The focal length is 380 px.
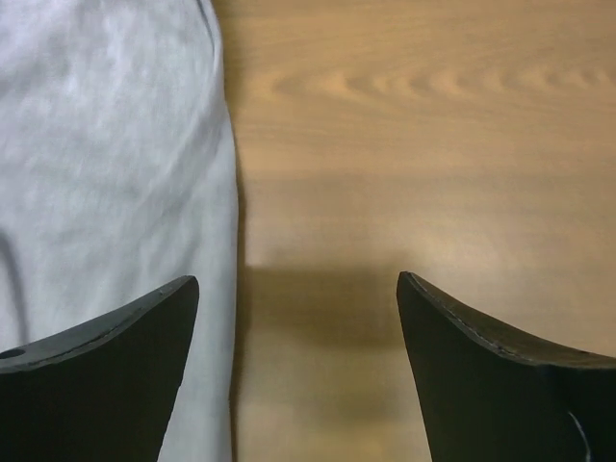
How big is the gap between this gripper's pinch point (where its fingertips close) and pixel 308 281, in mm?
37

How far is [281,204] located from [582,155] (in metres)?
0.142

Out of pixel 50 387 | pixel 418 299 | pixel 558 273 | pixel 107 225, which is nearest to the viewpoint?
pixel 50 387

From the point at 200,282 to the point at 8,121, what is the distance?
13.6 centimetres

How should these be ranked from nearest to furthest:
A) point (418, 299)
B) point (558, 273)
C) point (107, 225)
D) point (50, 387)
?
point (50, 387) → point (418, 299) → point (558, 273) → point (107, 225)

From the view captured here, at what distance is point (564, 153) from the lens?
0.573 ft

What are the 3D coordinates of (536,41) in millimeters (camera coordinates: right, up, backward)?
(107, 90, -177)

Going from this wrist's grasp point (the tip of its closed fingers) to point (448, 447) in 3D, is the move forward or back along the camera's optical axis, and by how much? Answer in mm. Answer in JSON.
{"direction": "back", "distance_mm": 52}

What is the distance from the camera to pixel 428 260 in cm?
18.0

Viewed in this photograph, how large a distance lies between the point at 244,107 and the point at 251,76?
0.016 m

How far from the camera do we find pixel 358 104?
185mm

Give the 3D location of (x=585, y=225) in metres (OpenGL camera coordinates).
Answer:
(0.127, 0.004, -0.173)

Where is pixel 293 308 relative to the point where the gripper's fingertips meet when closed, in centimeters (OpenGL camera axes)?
(-0.3, -1.7, -3.7)

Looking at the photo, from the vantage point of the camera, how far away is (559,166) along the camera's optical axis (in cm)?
17.5

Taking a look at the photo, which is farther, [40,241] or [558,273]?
[40,241]

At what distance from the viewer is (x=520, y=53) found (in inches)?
6.99

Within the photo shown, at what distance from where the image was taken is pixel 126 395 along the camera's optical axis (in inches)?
3.61

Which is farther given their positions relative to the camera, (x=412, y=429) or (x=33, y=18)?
(x=33, y=18)

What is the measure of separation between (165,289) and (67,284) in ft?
0.352

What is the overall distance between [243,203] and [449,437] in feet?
0.439

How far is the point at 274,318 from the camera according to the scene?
7.36 inches

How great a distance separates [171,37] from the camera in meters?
0.193

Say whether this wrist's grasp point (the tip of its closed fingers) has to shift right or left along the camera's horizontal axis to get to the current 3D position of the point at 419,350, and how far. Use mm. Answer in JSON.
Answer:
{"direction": "right", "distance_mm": 40}

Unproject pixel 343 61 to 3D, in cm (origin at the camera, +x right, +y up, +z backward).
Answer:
(1.6, 8.5, -18.6)

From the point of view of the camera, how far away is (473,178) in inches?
7.03

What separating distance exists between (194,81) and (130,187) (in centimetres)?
6.3

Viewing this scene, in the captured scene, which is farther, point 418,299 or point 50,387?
point 418,299
